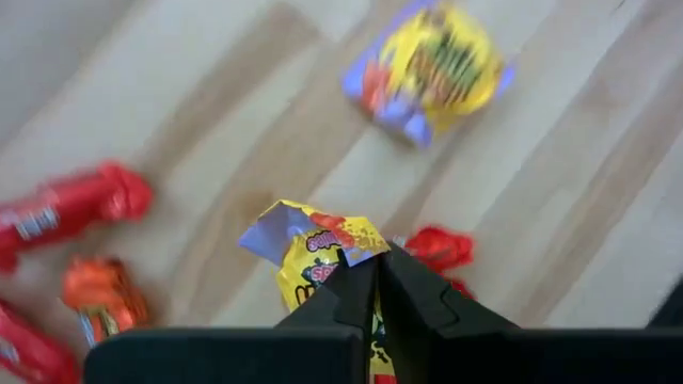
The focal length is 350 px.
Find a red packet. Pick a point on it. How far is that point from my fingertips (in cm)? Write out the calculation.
Where the fingertips would meet: pixel (376, 255), depth: about 11.0 cm
Red packet: pixel (98, 196), depth: about 17.4 cm
Forward = object depth - fingertip depth = 17.4 - 11.0 = 6.4 cm
Right of the fingertips: about -13.5 cm
Down from the fingertips: about -1.8 cm
Total distance = sqrt(forward^2 + right^2 + down^2) = sqrt(6.4^2 + (-13.5)^2 + (-1.8)^2) = 15.0 cm
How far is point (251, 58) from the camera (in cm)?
19.3
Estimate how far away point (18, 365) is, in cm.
17.4
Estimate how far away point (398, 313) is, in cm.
7.9
